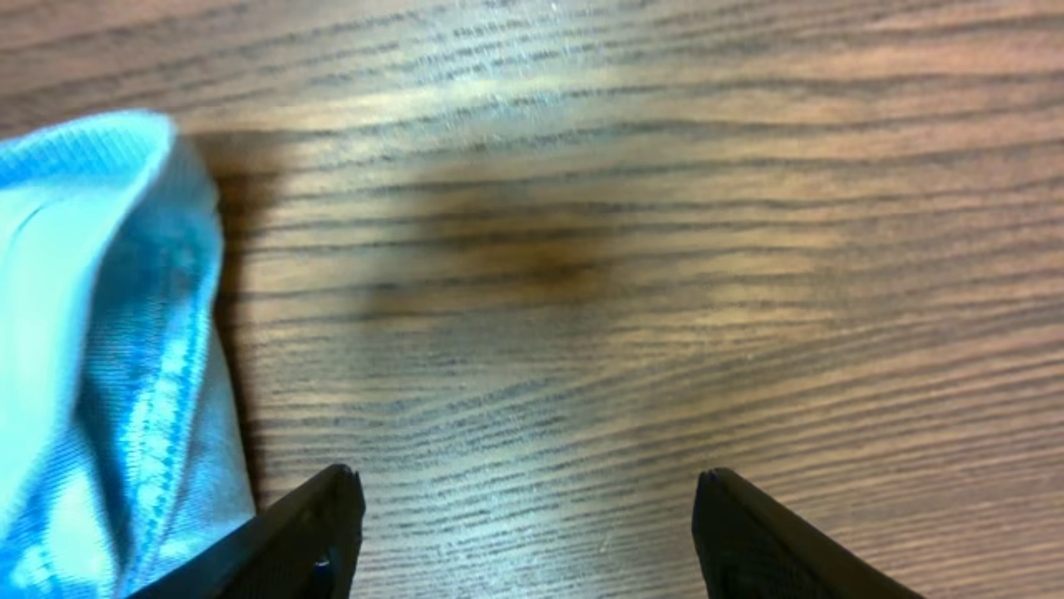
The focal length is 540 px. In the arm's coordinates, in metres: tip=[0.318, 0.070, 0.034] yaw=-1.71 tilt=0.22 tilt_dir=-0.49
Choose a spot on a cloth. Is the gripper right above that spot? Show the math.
Cloth: at (123, 475)
Spot straight below the gripper: (514, 398)
Offset right in the picture: about -0.086 m
Offset up in the picture: about -0.009 m
Picture right, in the arm's axes = (cos(yaw), sin(yaw)) = (cos(-1.71), sin(-1.71)) = (-0.139, -0.990)
Picture up, in the arm's axes = (-sin(yaw), cos(yaw)) = (0.990, -0.139)
Move = offset right * picture right + offset up * picture up = -0.086 * (-0.139, -0.990) + (-0.009) * (0.990, -0.139) = (0.003, 0.086) m
Target = tip + move = (0.318, 0.070) + (0.003, 0.086) = (0.321, 0.156) m
Length of the move = sqrt(0.003^2 + 0.086^2) = 0.086 m
Lined up (within 0.02 m)? 0.086 >= 0.02, so no
